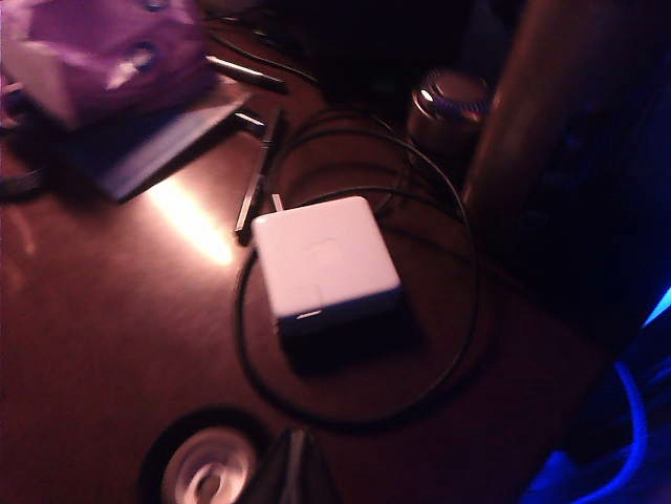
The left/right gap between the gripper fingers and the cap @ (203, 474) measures 53 millimeters left.
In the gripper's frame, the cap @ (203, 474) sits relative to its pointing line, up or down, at 111 millimeters down.
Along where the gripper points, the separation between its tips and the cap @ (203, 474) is 64 millimeters.
